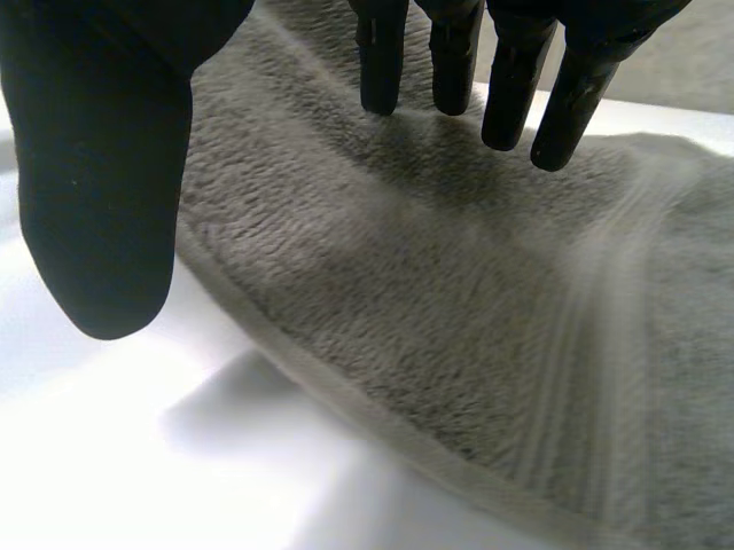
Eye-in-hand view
Between point (x=678, y=42) and point (x=729, y=131), what's the distance, in millimeters? -> Around 127 millimeters.
camera to point (x=84, y=476) distance pls
(Unit: millimeters) -> Somewhere near 183 millimeters.
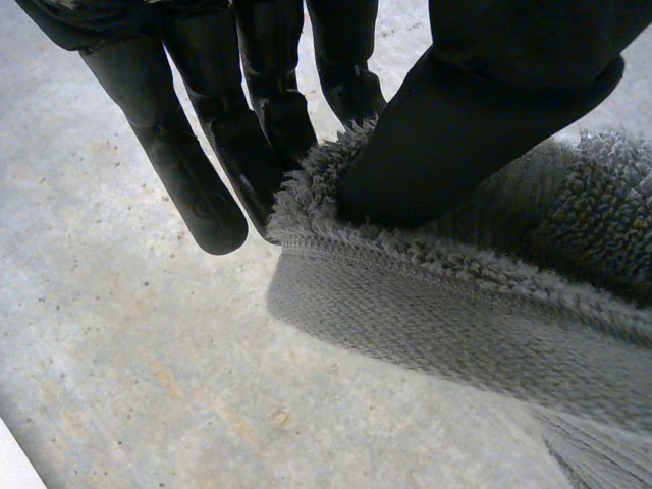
Between point (x=71, y=322) and point (x=349, y=453), what's the distance, in millimeters? -> Around 520 millimeters.
camera to point (x=2, y=177) distance pls
(Unit: millimeters) -> Somewhere near 781 millimeters.
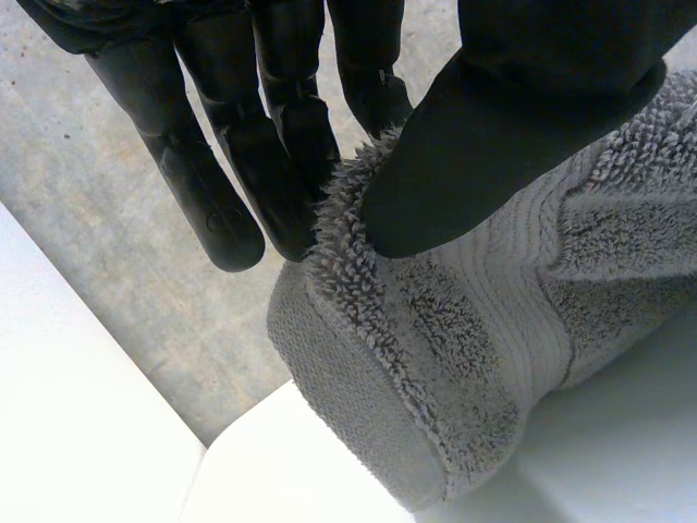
Between point (x=123, y=147) and point (x=207, y=318), what's the distance, in millimeters? -> Around 270 millimeters.
camera to point (x=131, y=454) distance pls
(Unit: millimeters) -> Somewhere near 478 millimeters.
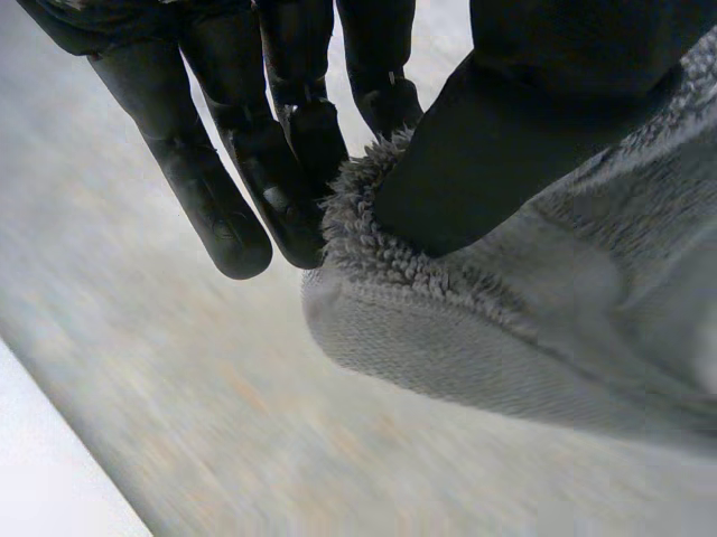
Between point (x=111, y=279) and point (x=659, y=480), what's the distance, in millimeters? -> Around 837 millimeters.
camera to point (x=29, y=95) distance pls
(Unit: millimeters) -> Somewhere near 883 millimeters.
